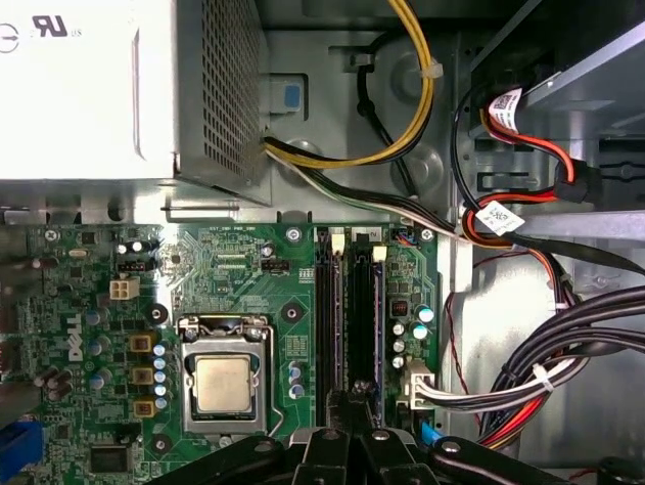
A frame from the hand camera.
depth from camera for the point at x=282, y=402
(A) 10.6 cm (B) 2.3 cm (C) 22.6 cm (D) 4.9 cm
C
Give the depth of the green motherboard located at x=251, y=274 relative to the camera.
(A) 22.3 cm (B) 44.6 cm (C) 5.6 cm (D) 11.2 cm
A
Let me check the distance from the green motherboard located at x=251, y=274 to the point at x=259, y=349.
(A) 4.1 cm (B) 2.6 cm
A
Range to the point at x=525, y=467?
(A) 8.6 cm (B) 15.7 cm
A
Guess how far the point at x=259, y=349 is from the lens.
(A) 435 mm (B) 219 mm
B
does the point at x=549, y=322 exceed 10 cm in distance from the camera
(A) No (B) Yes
B
